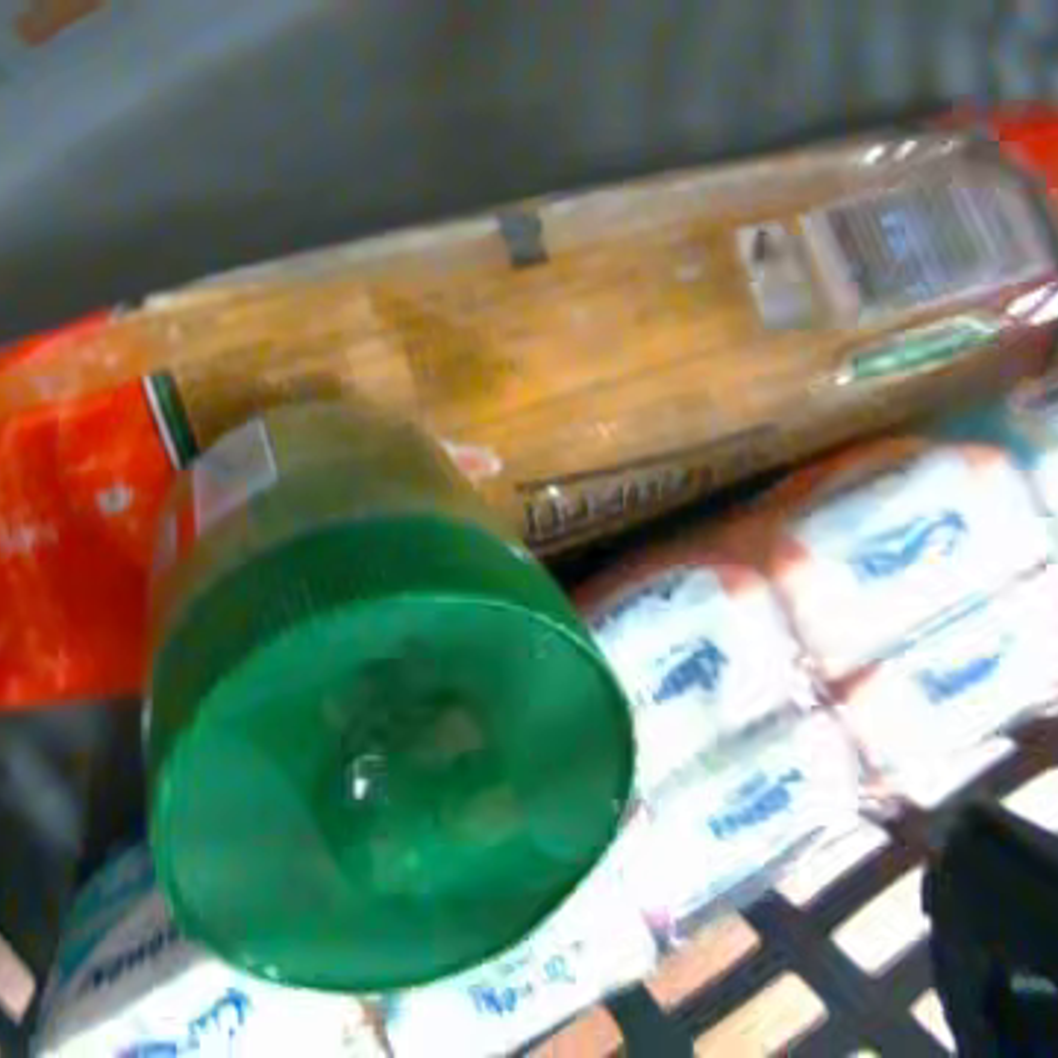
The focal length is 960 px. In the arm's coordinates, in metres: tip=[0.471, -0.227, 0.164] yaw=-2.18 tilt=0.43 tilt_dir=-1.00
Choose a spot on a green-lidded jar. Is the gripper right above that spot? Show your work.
Green-lidded jar: pixel (374, 733)
Going straight down, the gripper lands at: (413, 834)
Gap right in the picture ≈ -0.004 m
Gap up in the picture ≈ 0.012 m
Picture right, in the arm's axes = (cos(yaw), sin(yaw)) = (cos(-2.18), sin(-2.18)) = (-0.572, -0.820)
Picture up, in the arm's axes = (-sin(yaw), cos(yaw)) = (0.820, -0.572)
Move = gap right × picture right + gap up × picture up = -0.004 × (-0.572, -0.820) + 0.012 × (0.820, -0.572) = (0.012, -0.004) m
Goal = tip + move = (0.471, -0.227) + (0.012, -0.004) = (0.483, -0.231) m
Distance to move = √(0.012² + (-0.004)²) = 0.013 m
Lined up (within 0.02 m)? 0.013 < 0.02, so yes
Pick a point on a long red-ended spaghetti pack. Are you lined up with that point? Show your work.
Long red-ended spaghetti pack: pixel (612, 295)
Going straight down, the gripper lands at: (413, 834)
Gap right in the picture ≈ 0.051 m
Gap up in the picture ≈ 0.075 m
Picture right, in the arm's axes = (cos(yaw), sin(yaw)) = (cos(-2.18), sin(-2.18)) = (-0.572, -0.820)
Picture up, in the arm's axes = (-sin(yaw), cos(yaw)) = (0.820, -0.572)
Move = gap right × picture right + gap up × picture up = 0.051 × (-0.572, -0.820) + 0.075 × (0.820, -0.572) = (0.032, -0.085) m
Goal = tip + move = (0.471, -0.227) + (0.032, -0.085) = (0.503, -0.312) m
Distance to move = √(0.032² + (-0.085)²) = 0.091 m
Lined up (within 0.02 m)? 0.091 ≥ 0.02, so no
